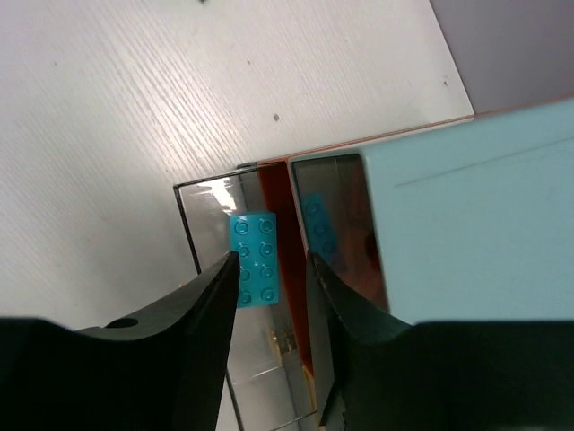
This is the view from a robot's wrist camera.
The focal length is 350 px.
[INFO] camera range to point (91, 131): 29.2cm.
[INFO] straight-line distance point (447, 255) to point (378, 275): 2.9cm.
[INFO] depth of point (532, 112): 13.7cm.
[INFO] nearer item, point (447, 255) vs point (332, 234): Point (447, 255).
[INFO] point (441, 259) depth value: 13.2cm.
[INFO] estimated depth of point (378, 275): 12.5cm.
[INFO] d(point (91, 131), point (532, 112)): 30.6cm.
